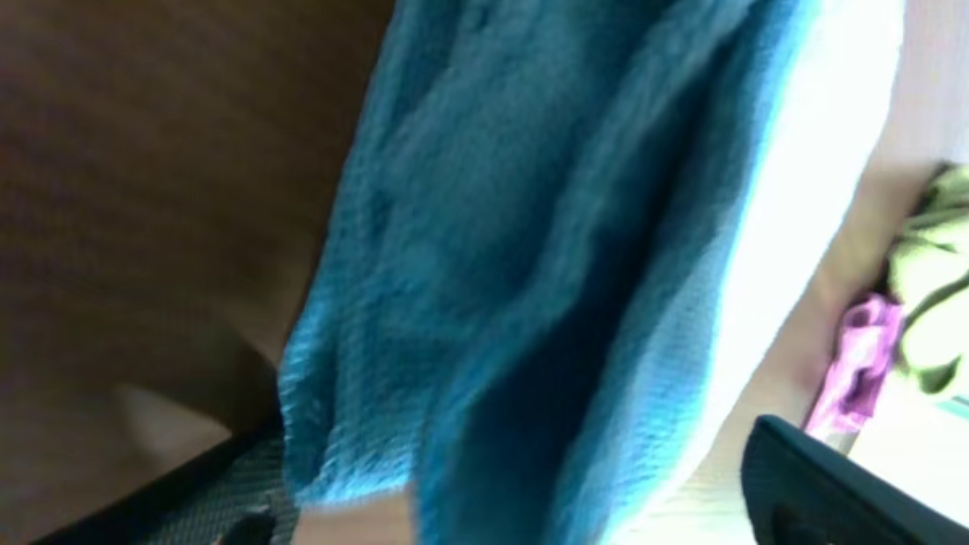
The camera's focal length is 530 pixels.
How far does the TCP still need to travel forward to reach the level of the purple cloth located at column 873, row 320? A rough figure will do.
Looks like 29 centimetres.

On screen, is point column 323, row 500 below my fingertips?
Yes.

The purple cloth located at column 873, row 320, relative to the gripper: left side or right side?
From what I can see, right.

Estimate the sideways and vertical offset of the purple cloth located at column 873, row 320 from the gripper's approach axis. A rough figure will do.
Shift 29 centimetres right and 16 centimetres down.

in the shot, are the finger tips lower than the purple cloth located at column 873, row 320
Yes.

